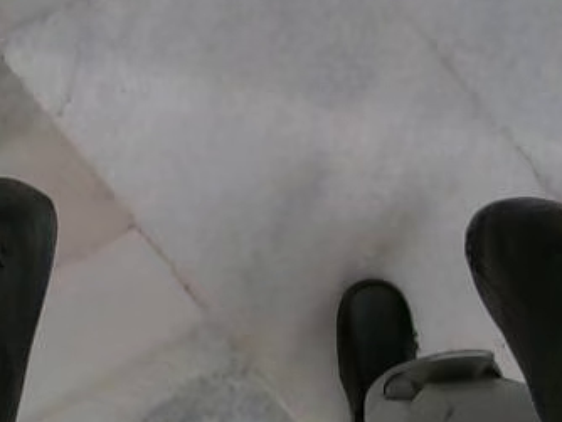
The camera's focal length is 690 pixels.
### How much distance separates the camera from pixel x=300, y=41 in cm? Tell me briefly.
The depth is 63.8 cm.

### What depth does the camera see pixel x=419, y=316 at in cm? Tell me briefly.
Estimated at 64.8 cm.

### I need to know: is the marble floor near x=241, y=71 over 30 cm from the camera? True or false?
True

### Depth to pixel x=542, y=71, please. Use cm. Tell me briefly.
63.7 cm or so.

